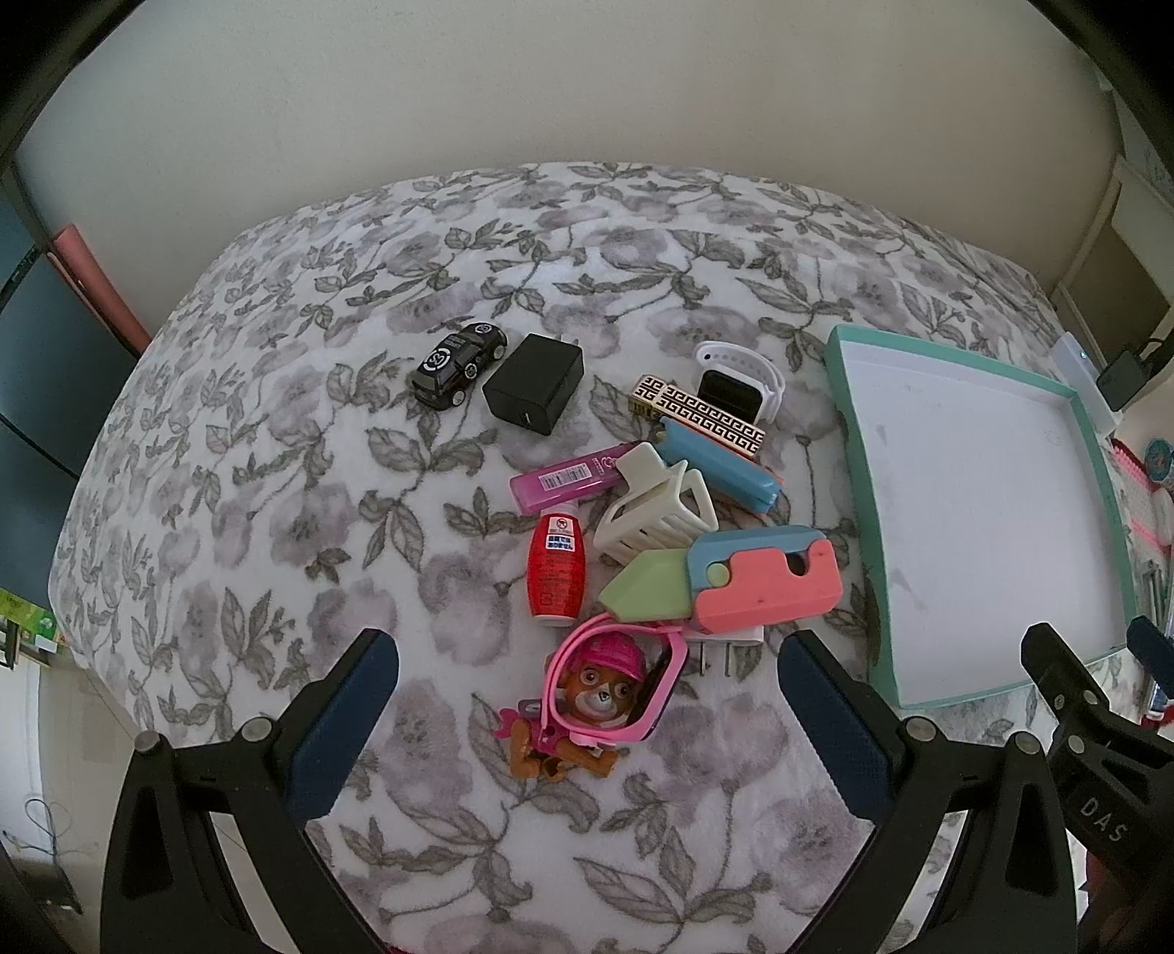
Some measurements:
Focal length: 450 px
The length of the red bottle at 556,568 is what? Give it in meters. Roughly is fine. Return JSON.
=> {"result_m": 0.05}
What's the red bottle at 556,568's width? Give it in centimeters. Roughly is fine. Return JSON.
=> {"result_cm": 3}
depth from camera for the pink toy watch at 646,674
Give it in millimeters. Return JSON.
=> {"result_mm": 177}
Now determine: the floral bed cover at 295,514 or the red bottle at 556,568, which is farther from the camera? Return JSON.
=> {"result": "floral bed cover"}
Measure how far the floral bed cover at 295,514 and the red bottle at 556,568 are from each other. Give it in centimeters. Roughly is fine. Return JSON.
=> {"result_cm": 19}
